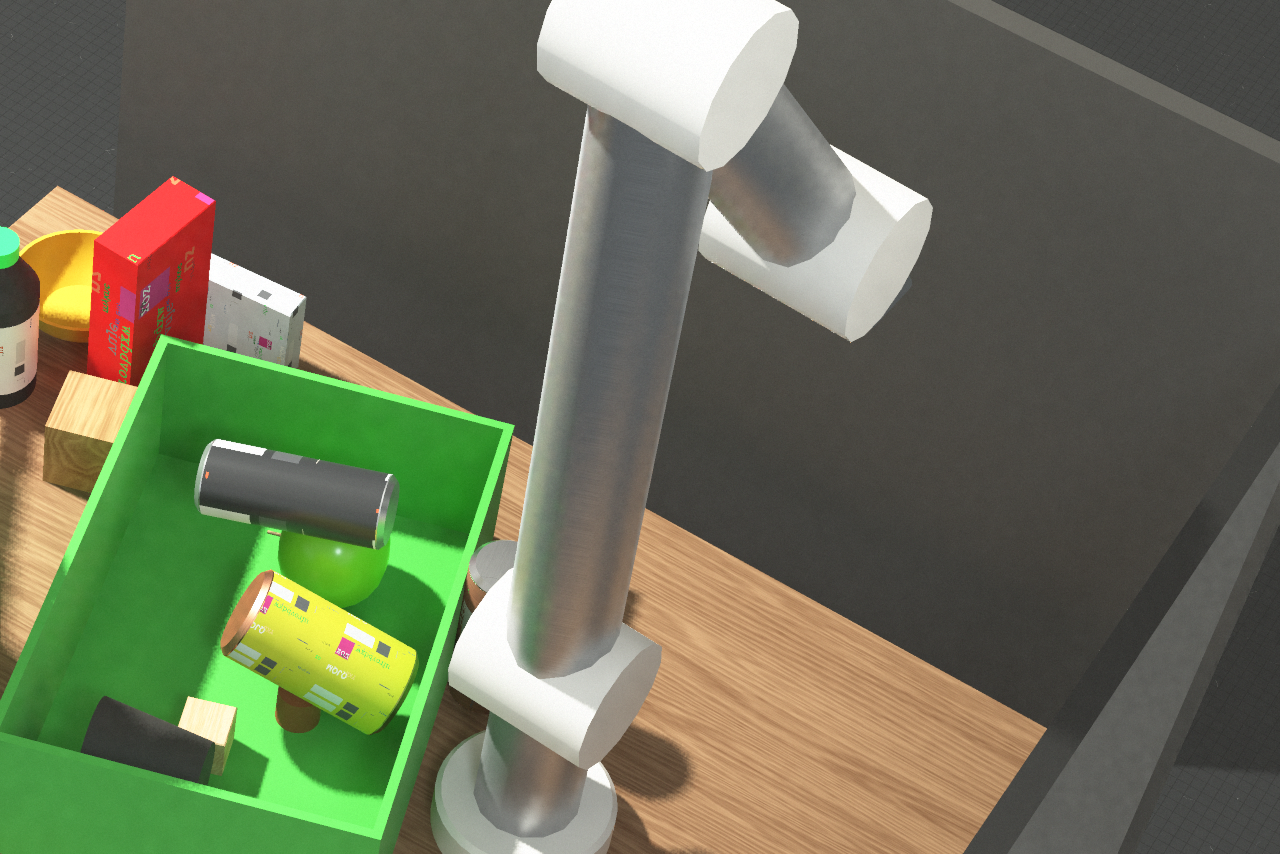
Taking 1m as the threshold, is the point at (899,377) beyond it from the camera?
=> yes
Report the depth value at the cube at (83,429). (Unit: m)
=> ~2.43m
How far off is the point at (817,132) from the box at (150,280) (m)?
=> ~0.67m
